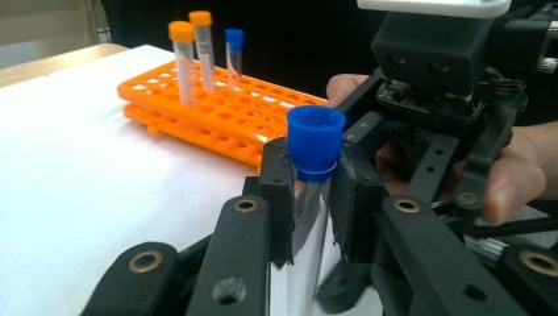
Looking at the blue cap, how wide is it in cm?
~1.7 centimetres
I'm curious how long the blue cap is. Report lengths in cm.
~2.8 centimetres
Find the distance between the blue cap and the camera. Report lengths in cm.
~8.9 centimetres
